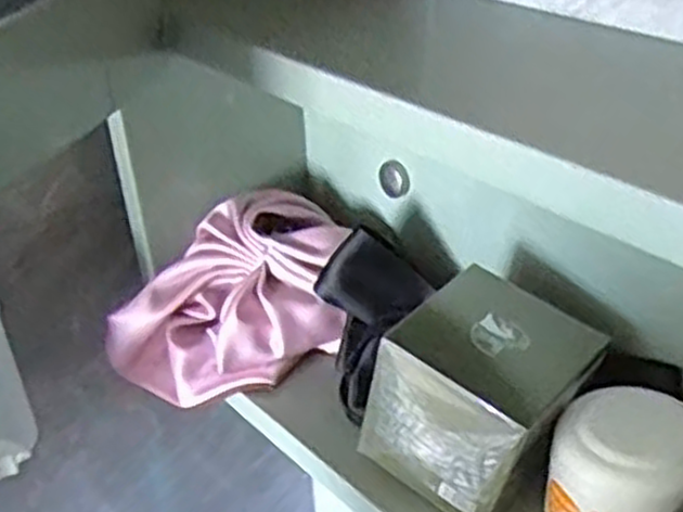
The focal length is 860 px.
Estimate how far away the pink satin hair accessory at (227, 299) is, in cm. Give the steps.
Opposite edges: (108, 318), (345, 316)
Physical size: about 12.7 cm
Size in the image = sqrt((345 - 108)^2 + (318 - 316)^2) = 237 px
Distance from the camera = focal length * physical size / size in the image = 860 * 12.7 / 237 = 46.1 cm
